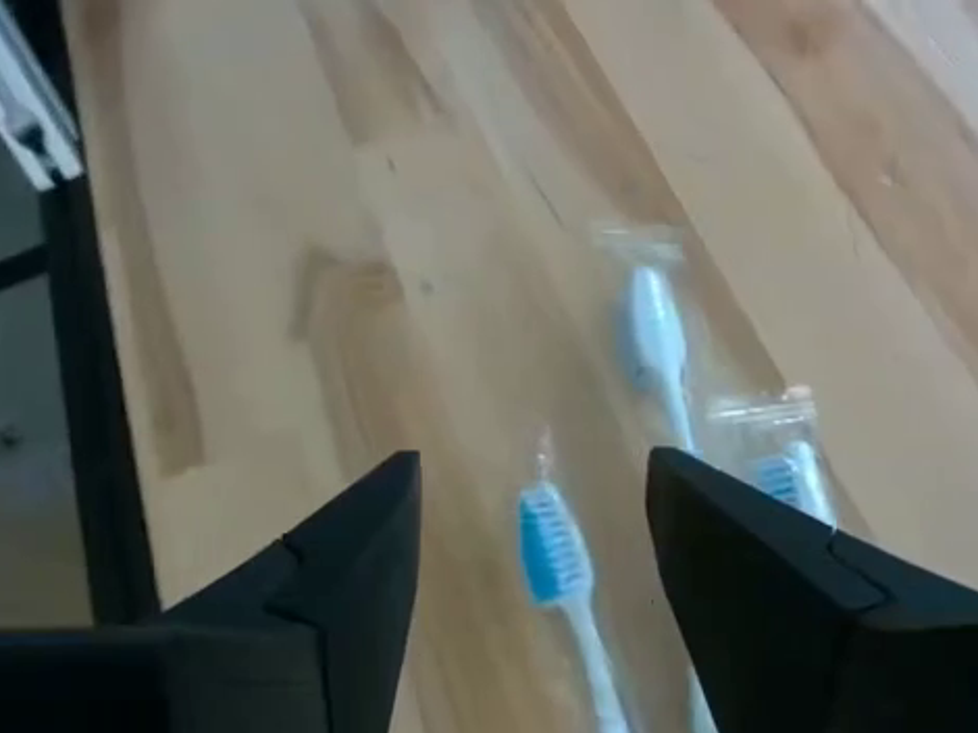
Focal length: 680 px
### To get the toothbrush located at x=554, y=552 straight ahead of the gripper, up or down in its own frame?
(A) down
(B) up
A

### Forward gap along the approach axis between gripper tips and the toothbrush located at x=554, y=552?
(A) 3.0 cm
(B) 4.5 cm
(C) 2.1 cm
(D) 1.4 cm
B

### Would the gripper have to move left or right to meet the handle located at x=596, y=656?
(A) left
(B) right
B

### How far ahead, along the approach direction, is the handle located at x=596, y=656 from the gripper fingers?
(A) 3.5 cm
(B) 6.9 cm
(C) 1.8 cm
A

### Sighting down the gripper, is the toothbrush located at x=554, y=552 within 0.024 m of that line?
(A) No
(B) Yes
A

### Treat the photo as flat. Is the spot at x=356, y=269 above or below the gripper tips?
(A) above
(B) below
A

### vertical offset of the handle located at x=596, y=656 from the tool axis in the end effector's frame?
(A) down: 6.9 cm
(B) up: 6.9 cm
A

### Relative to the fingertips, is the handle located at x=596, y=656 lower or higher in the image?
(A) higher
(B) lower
B

